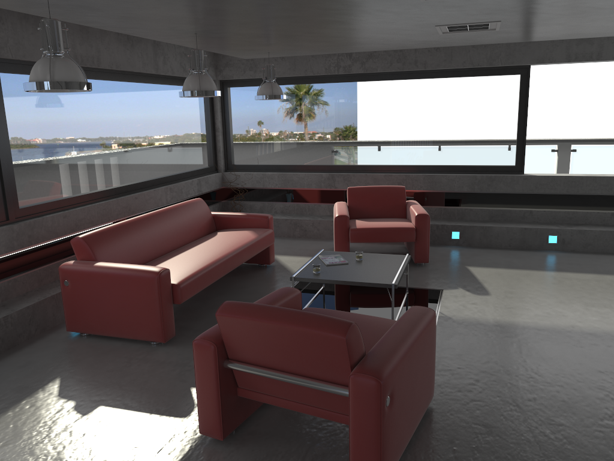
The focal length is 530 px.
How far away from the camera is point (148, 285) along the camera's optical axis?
4.39 metres

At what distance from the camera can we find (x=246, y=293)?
5.79 m

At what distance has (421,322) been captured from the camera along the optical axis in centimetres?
319

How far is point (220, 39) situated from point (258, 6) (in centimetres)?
169

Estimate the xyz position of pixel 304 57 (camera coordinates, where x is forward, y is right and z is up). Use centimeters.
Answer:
(806, -4, 261)

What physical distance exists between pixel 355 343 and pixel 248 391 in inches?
34.0

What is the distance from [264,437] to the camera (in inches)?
127

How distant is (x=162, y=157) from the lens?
7.46 m

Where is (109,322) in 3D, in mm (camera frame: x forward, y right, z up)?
(4601, -1710, -796)

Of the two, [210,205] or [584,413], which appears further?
[210,205]

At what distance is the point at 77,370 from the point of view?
4.14 meters

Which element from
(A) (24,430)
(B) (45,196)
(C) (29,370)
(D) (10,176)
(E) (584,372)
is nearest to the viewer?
(A) (24,430)

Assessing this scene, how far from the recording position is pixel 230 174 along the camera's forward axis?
8853 mm

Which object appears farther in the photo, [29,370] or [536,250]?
[536,250]

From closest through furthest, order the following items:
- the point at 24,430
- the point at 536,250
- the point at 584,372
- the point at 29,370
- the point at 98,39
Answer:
the point at 24,430 → the point at 584,372 → the point at 29,370 → the point at 98,39 → the point at 536,250

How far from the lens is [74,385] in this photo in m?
3.91

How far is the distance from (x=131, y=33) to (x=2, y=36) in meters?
1.13

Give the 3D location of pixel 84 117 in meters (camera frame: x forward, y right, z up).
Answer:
(5.95, -2.49, 1.26)

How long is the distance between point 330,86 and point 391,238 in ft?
9.76

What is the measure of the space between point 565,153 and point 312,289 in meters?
6.03

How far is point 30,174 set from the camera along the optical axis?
17.3 ft

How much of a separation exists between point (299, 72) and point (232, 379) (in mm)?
5975

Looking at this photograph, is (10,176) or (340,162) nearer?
(10,176)
